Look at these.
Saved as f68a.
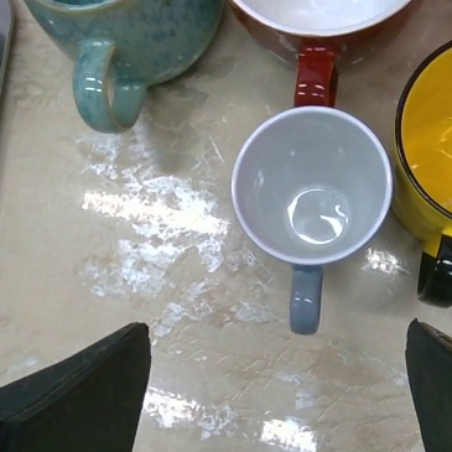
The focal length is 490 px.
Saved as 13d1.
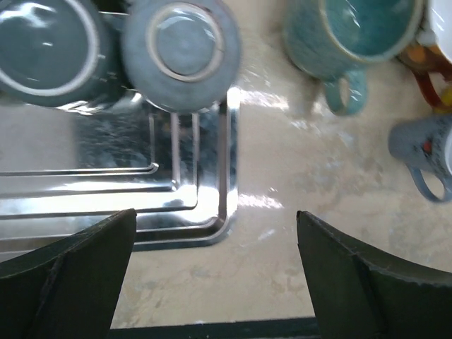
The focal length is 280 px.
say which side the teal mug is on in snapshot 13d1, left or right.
Right
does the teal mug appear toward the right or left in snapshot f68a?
Left
